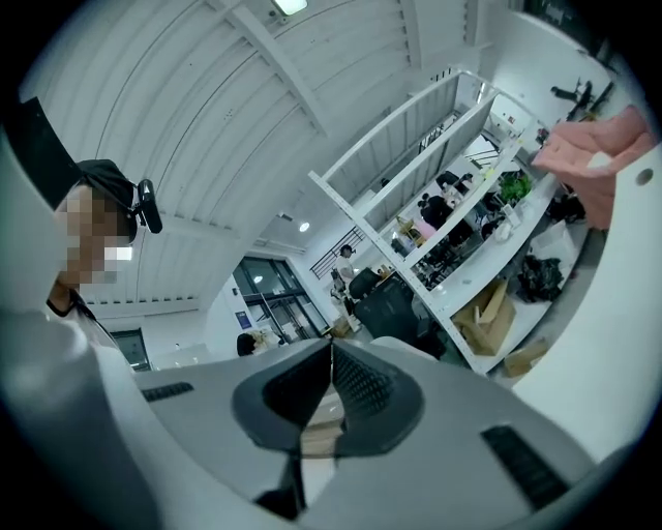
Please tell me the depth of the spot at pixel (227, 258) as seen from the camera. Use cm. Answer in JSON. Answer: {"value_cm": 221.6}
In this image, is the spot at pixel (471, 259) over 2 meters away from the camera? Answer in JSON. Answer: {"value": false}
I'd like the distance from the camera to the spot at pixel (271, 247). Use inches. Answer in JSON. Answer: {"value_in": 251.8}
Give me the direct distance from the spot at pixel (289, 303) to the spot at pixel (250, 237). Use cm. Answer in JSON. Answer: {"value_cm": 385.2}
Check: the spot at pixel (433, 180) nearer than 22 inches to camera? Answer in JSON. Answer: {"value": false}
